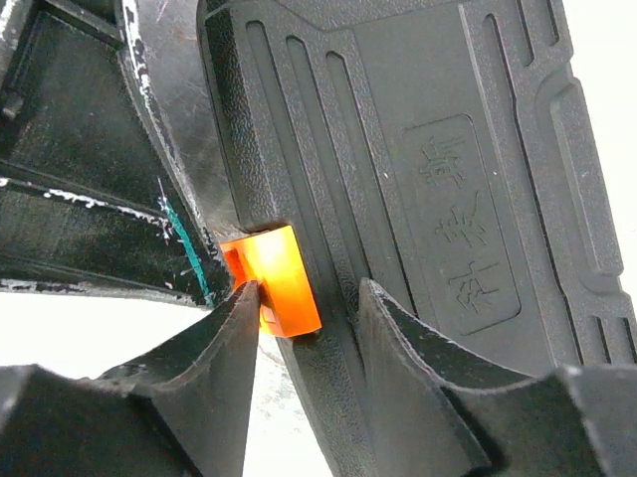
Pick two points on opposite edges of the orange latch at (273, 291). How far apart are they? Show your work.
Actual size ≈ 3.6 cm
Edge pixels: (256, 235), (287, 337)
Size in pixels = √((287 - 256)² + (337 - 235)²) = 107 px
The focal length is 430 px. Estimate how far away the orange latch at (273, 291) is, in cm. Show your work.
Distance from the camera = focal length · actual size / size in pixels = 430 · 3.6 / 107 = 14.5 cm
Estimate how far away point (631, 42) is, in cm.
24.4
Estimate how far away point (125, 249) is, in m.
0.117
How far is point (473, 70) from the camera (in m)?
0.173
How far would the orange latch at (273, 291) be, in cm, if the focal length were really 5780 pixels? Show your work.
Distance from the camera = focal length · actual size / size in pixels = 5780 · 3.6 / 107 = 194.5 cm
